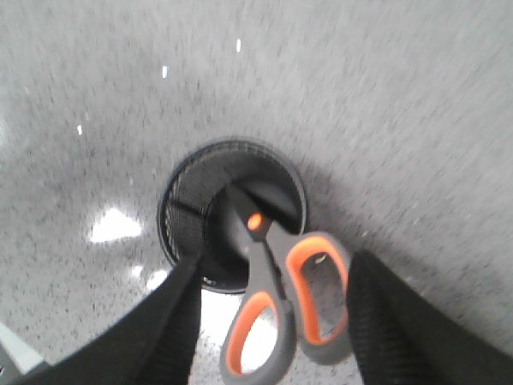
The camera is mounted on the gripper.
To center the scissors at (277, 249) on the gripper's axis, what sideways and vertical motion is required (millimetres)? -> 1 mm right and 49 mm down.
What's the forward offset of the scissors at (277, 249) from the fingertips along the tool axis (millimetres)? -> Roughly 98 mm.
